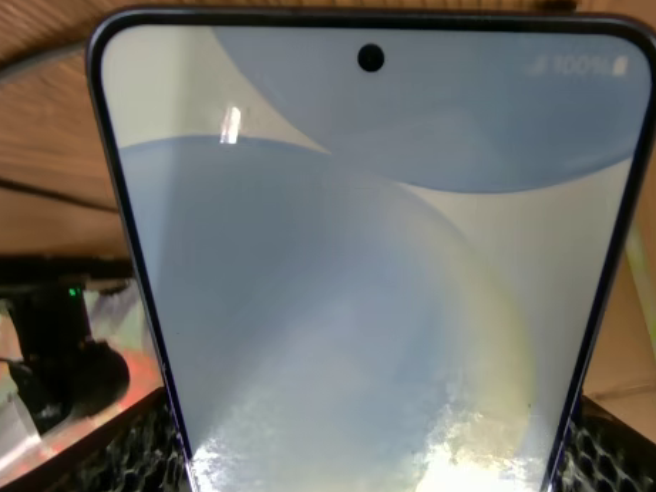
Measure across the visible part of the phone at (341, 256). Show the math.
Actual size ≈ 7.6 cm
Edge pixels: (133, 255), (618, 258)
Apparent size = √((618 − 133)² + (258 − 255)²) = 485 px
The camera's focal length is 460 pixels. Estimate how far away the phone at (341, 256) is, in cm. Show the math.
Depth = focal length × actual size / apparent size = 460 × 7.6 / 485 = 7.2 cm
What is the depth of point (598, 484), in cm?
7.8
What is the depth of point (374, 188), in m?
0.067
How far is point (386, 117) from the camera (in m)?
0.063
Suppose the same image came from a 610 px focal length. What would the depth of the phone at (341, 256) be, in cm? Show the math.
Depth = focal length × actual size / apparent size = 610 × 7.6 / 485 = 9.6 cm
